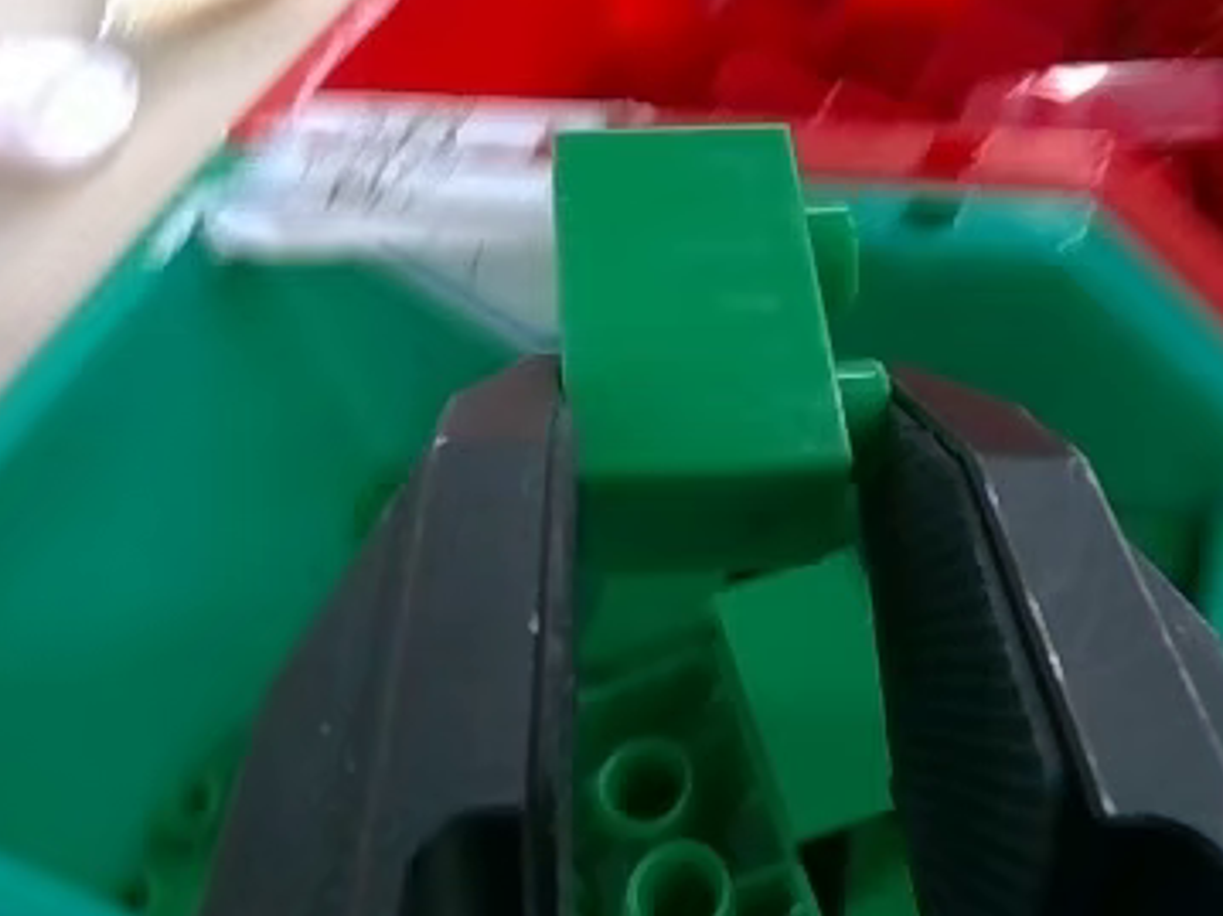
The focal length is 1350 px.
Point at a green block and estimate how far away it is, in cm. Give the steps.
Location: (696, 335)
Opposite edges: (564, 362), (824, 327)
Span in the image = √((824 - 564)² + (362 - 327)²) = 262 px
True span ≈ 1.8 cm
Depth = focal length · true span / span in the image = 1350 · 1.8 / 262 = 9.3 cm
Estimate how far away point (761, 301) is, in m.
0.095
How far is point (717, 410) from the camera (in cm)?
8.9
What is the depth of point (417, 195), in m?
0.197
